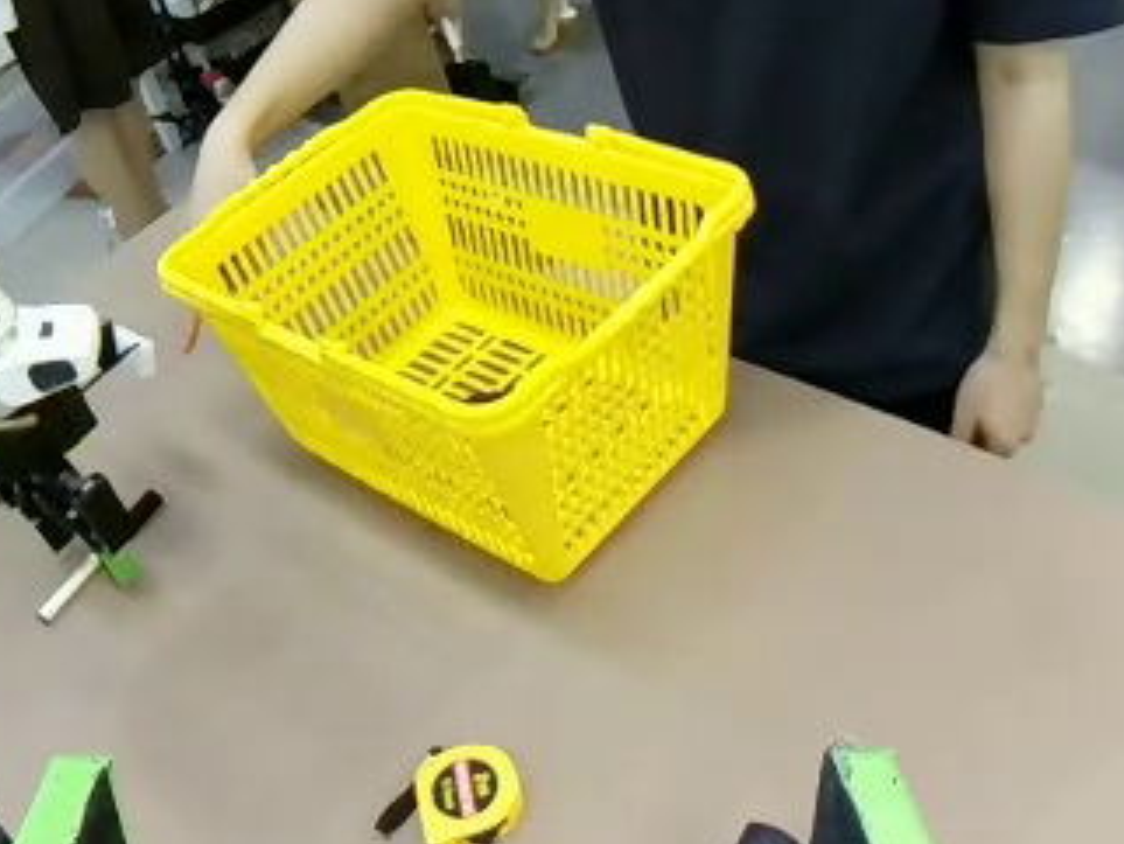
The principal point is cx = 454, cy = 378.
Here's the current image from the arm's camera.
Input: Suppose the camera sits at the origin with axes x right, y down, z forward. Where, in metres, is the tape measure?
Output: (0.007, 0.228, 0.686)
